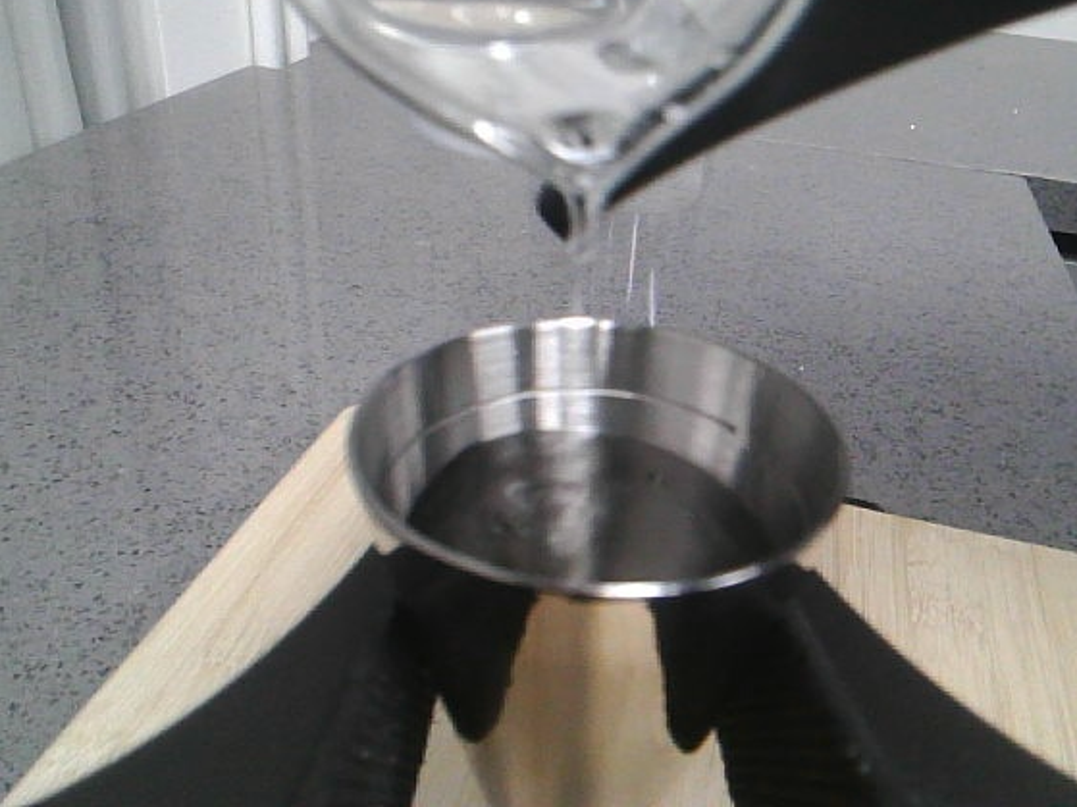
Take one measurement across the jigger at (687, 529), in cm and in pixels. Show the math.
True size: about 4.3 cm
Endpoints: (404, 618), (845, 480)
Size in the image = sqrt((845 - 404)^2 + (618 - 480)^2) = 462 px
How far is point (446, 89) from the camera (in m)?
0.077
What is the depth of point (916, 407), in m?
0.413
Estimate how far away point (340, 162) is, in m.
0.628
